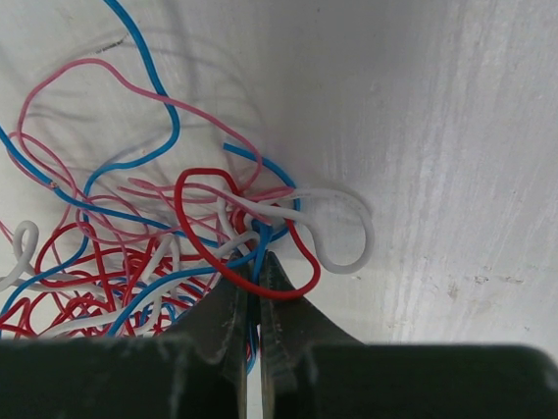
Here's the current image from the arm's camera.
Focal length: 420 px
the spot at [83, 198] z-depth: 15cm
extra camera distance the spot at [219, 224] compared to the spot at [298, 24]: 5cm
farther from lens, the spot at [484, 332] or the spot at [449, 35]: The spot at [484, 332]
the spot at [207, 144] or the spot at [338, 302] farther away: The spot at [338, 302]
